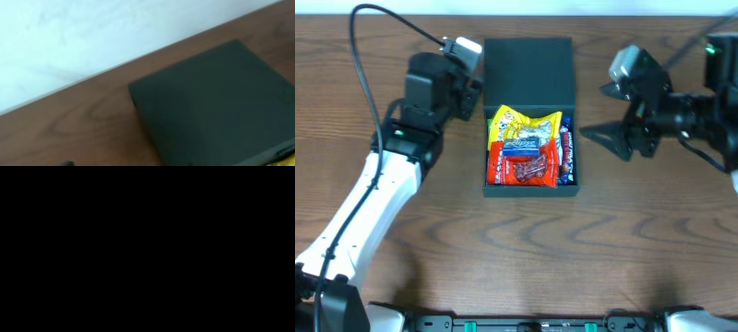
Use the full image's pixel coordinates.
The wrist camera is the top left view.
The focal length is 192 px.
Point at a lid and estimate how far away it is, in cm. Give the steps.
Pixel: (221, 98)
Endpoints: (153, 142), (292, 84)
Apparent span = sqrt((292 - 153)^2 + (142 - 84)^2) = 151 px
Actual span ≈ 20.4 cm
Depth = focal length * actual span / apparent span = 192 * 20.4 / 151 = 25.9 cm
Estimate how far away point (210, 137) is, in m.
0.239
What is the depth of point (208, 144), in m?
0.235
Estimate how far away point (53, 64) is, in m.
0.436
